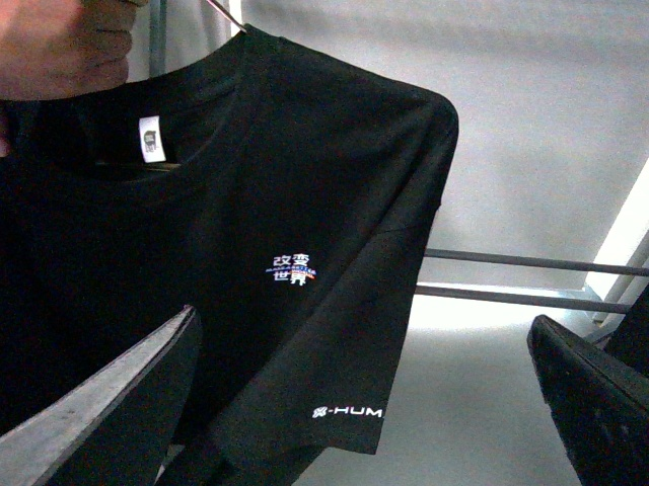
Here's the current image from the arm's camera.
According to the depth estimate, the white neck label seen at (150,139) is 26.8 cm from the camera.
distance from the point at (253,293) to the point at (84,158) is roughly 15.4 cm
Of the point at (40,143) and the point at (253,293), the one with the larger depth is the point at (253,293).
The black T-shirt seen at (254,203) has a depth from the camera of 28.0 cm.
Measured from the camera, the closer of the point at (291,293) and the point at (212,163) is the point at (212,163).
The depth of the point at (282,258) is 31.3 cm.
